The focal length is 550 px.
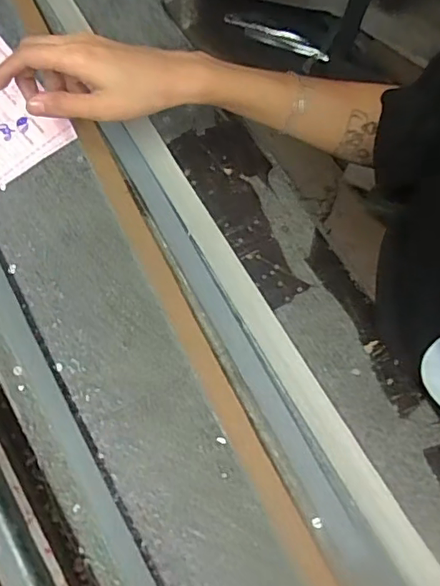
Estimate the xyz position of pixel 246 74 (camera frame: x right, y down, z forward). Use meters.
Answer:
(0.019, -0.163, 0.403)

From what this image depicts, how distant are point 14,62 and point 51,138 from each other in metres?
0.106

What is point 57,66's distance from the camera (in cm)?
36.8

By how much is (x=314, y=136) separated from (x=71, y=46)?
7.95 inches

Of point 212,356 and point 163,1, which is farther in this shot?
point 163,1

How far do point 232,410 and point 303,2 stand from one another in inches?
39.76

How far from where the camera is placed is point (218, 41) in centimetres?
147.5

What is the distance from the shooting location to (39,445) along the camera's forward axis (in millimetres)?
406

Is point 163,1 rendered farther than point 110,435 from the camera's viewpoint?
Yes

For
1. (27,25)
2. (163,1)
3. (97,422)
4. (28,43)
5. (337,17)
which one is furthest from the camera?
(163,1)

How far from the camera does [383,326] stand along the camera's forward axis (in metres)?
0.452

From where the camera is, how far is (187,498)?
1.345 ft

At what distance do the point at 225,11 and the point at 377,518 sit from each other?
4.241 feet

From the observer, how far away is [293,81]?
0.416 metres

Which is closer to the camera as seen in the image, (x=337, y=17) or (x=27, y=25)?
(x=27, y=25)

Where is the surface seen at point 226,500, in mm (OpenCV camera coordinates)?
(3, 146, 412)

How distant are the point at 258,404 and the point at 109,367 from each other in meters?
0.116

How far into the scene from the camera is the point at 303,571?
40.4cm

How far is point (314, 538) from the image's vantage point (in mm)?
410

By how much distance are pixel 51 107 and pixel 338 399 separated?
12.03 inches

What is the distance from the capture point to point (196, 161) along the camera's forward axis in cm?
48.1

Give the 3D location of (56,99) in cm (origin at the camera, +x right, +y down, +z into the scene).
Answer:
(-11.8, -14.0, 37.8)

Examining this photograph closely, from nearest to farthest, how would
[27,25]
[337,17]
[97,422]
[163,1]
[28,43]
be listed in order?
[28,43] → [97,422] → [27,25] → [337,17] → [163,1]
